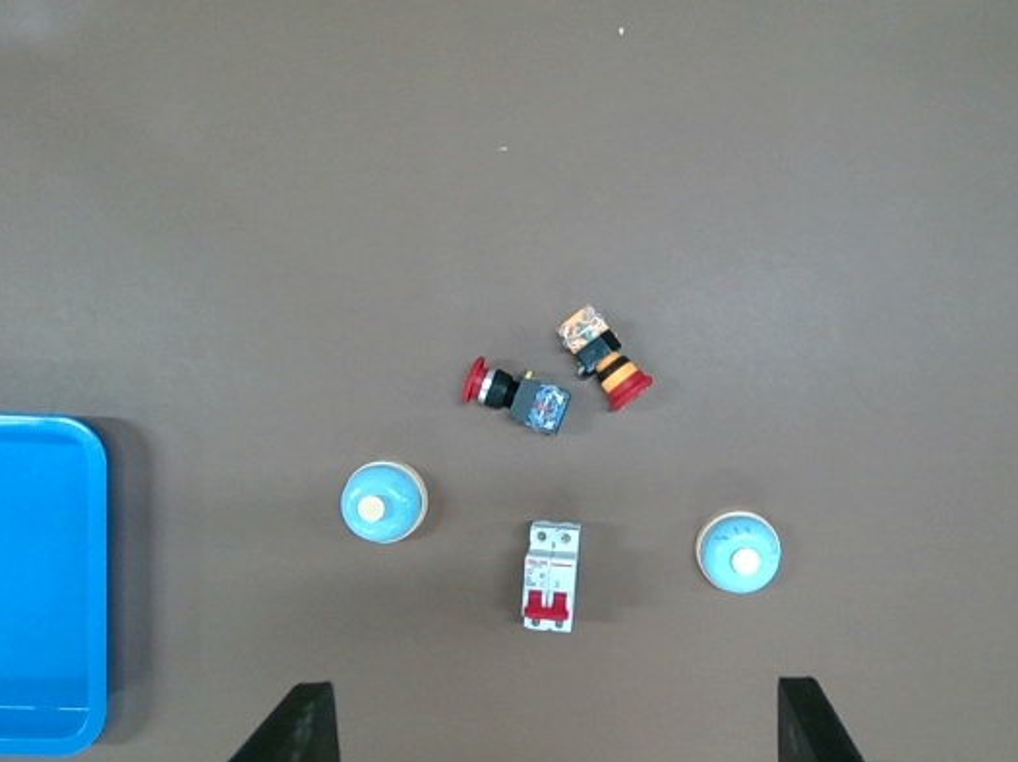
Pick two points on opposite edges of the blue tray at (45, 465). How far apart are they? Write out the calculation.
Actual size ≈ 25.9 cm
Edge pixels: (45, 416), (45, 753)
Size in the image = 753 − 416 = 337 px
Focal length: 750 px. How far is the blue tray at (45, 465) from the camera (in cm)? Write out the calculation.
Depth = focal length × actual size / size in the image = 750 × 25.9 / 337 = 57.6 cm
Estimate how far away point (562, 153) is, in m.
0.58
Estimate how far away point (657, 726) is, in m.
0.60
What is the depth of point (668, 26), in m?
0.57
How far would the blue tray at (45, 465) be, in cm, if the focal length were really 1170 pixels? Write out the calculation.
Depth = focal length × actual size / size in the image = 1170 × 25.9 / 337 = 89.9 cm
